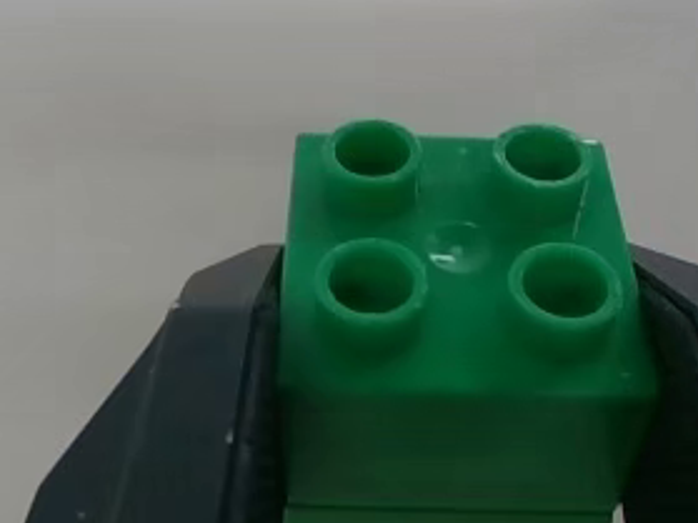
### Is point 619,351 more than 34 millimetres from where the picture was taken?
Yes.

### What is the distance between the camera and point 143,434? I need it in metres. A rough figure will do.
~0.07 metres.

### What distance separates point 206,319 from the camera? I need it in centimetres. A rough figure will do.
~7 centimetres.

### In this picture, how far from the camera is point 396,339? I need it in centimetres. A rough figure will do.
~8 centimetres.

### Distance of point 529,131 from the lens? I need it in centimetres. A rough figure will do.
~9 centimetres.

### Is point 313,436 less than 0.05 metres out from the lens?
No.

